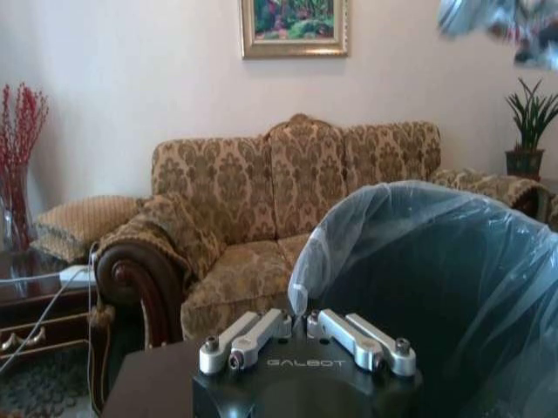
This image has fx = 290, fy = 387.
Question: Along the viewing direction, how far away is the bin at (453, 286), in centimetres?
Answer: The camera is 26.0 centimetres from the bin at (453, 286).

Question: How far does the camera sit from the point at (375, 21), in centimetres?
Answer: 219.8 centimetres, roughly.

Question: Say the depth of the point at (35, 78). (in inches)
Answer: 70.7 inches or so.

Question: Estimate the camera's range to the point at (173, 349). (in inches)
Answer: Around 32.8 inches.

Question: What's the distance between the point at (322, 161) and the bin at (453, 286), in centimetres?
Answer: About 170.1 centimetres.

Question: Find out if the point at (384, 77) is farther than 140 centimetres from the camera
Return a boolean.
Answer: True

